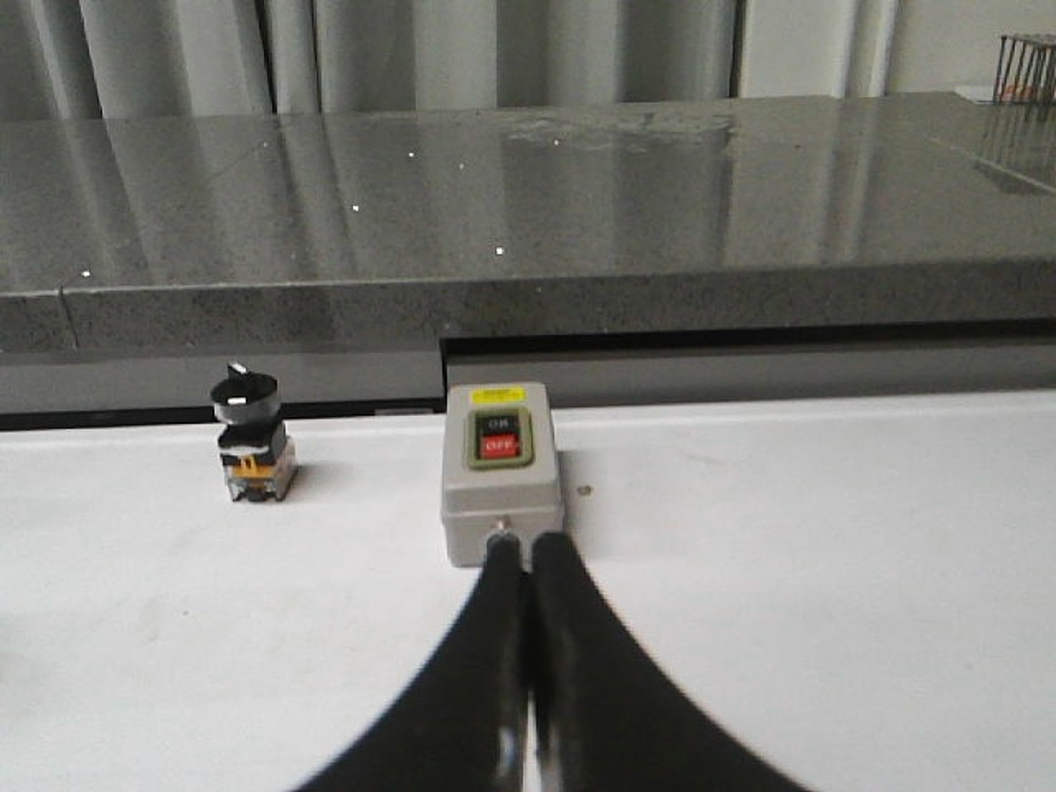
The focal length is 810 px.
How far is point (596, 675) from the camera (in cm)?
7.7
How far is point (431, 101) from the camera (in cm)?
109.4
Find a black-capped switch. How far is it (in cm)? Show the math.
Location: (253, 438)
Opposite edges: (243, 365), (264, 499)
Apparent size = √((264 − 243)² + (499 − 365)²) = 136 px
Actual size ≈ 7.5 cm
Distance from the camera = focal length × actual size / apparent size = 810 × 7.5 / 136 = 44.7 cm
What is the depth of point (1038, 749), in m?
0.305
